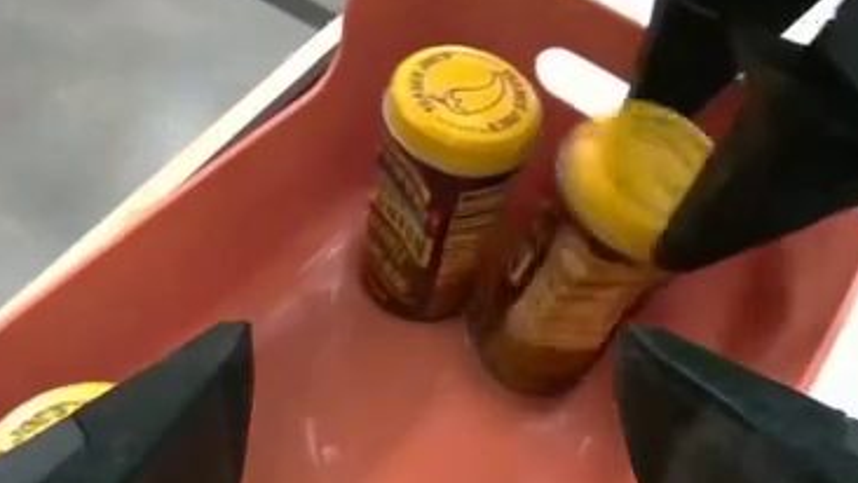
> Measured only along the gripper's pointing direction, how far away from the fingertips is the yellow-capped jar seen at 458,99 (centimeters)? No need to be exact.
14 cm
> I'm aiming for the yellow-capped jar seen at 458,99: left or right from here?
right
